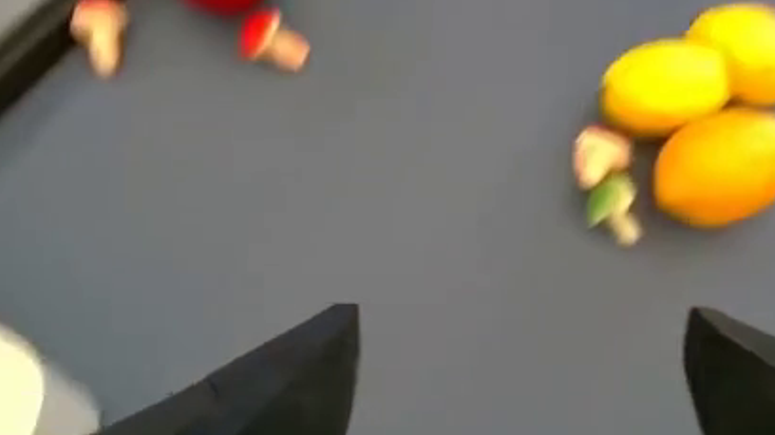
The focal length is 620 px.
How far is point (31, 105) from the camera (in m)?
0.33
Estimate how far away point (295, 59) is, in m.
0.35
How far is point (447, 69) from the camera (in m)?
0.37
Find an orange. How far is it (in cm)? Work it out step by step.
Location: (732, 160)
Edges: (743, 109), (743, 219)
Apparent span = 219 - 109 = 110 px
Physical span: about 5.8 cm
Depth = focal length * physical span / apparent span = 620 * 5.8 / 110 = 32.7 cm
